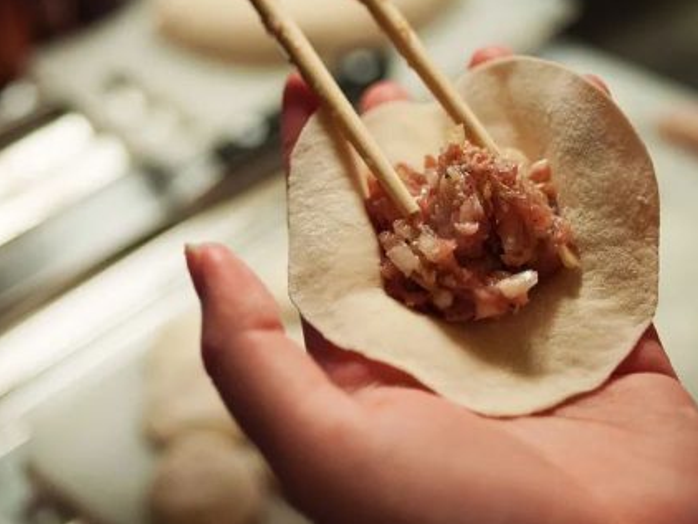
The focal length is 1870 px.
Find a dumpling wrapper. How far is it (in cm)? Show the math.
Pixel: (559, 303)
Edge pixels: (291, 266), (659, 227)
Size in the image = sqrt((659 - 291)^2 + (266 - 227)^2) = 370 px
True size: about 9.7 cm
Distance from the camera = focal length * true size / size in the image = 1870 * 9.7 / 370 = 49.0 cm
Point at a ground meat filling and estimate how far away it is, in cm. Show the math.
Pixel: (472, 233)
Edge pixels: (381, 250), (563, 217)
Size in the image = sqrt((563 - 381)^2 + (250 - 217)^2) = 185 px
True size: about 4.9 cm
Distance from the camera = focal length * true size / size in the image = 1870 * 4.9 / 185 = 49.5 cm
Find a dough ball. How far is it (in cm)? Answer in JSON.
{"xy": [308, 0], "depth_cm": 82.4}
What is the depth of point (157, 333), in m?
0.703
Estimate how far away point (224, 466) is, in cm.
62.4
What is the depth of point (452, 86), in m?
0.510
